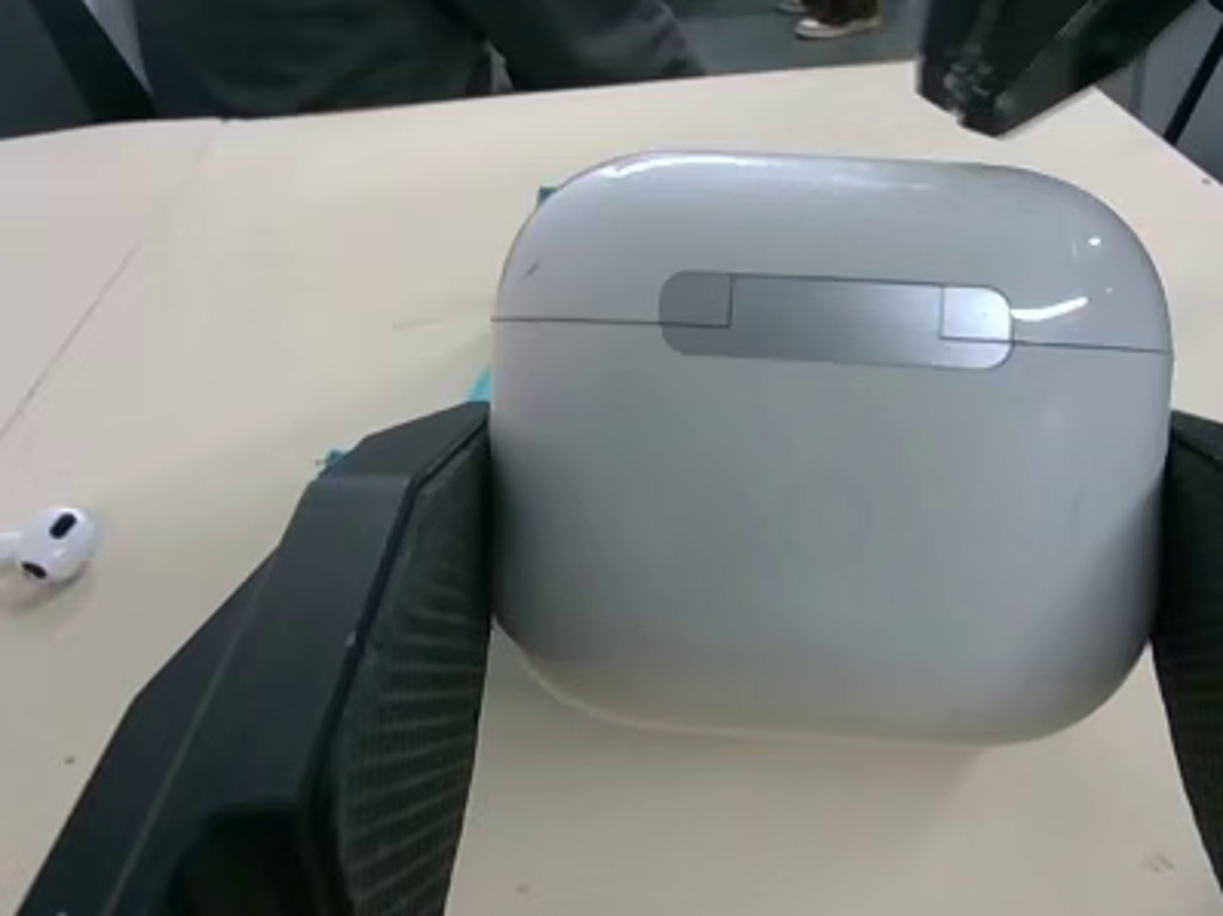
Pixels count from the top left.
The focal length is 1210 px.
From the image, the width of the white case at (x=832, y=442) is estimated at 5 cm.
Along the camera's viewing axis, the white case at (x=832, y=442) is 9 cm out.
